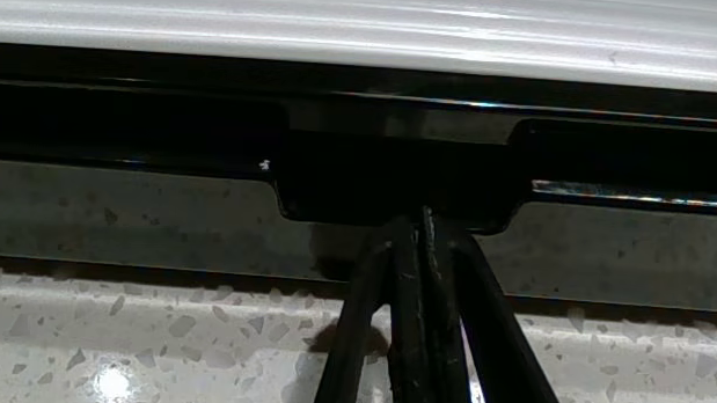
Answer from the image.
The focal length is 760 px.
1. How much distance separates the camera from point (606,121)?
126 millimeters from the camera.
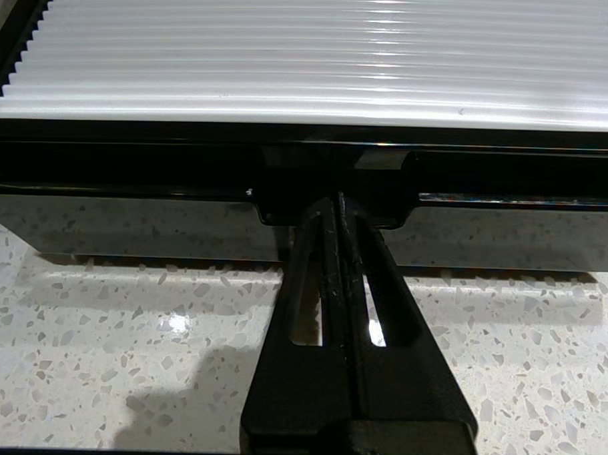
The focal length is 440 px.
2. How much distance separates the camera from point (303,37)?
132 millimeters from the camera.
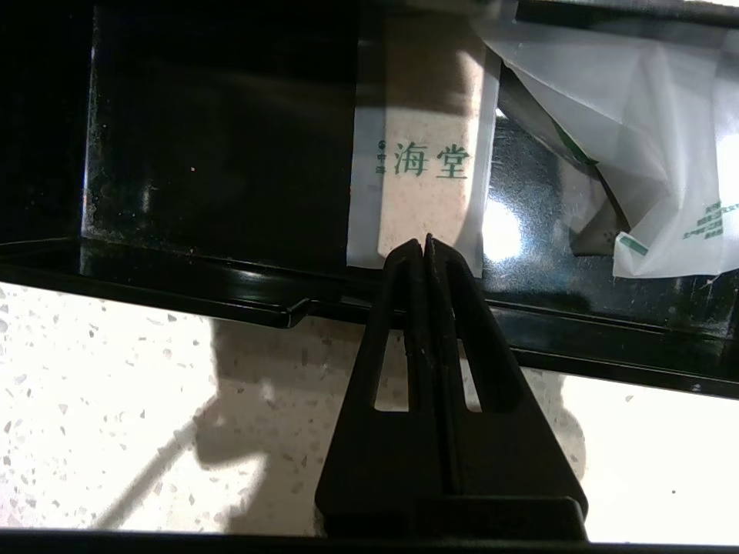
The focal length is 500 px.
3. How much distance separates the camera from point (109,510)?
180 millimeters from the camera.
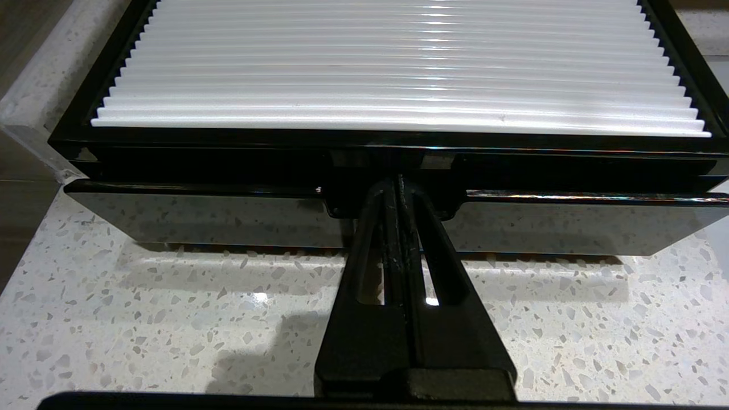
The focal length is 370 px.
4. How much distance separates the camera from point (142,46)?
134 millimeters from the camera.
